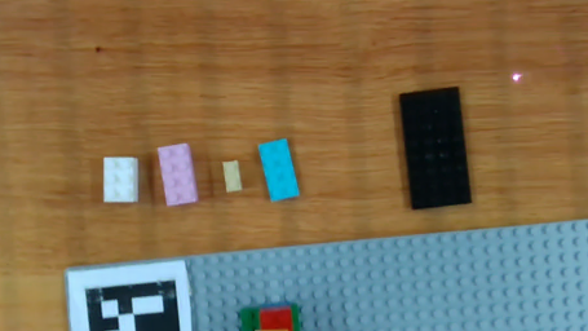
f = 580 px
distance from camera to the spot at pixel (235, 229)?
roughly 322 mm
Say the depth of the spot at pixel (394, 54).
roughly 327 mm
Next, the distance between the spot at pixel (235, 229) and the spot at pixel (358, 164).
roughly 77 mm
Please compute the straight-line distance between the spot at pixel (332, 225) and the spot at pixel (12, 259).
roughly 180 mm
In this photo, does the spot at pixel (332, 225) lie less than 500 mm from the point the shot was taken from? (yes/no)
yes
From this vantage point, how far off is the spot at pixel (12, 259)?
roughly 320 mm
